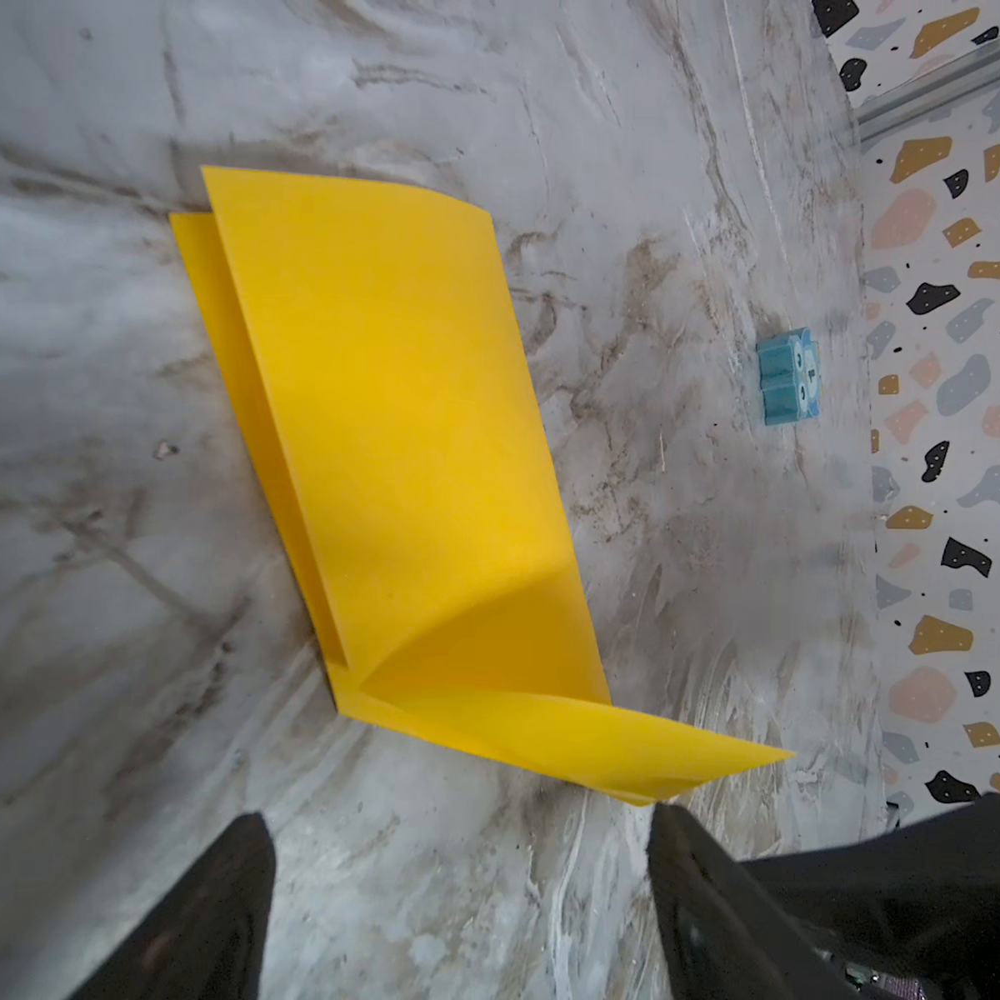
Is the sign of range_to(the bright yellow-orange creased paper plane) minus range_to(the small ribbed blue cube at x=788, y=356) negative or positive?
negative
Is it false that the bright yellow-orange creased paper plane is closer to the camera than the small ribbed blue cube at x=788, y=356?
no
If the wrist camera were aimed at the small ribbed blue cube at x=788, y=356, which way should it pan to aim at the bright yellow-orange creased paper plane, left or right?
left
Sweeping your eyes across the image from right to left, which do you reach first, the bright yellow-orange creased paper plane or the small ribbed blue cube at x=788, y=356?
the small ribbed blue cube
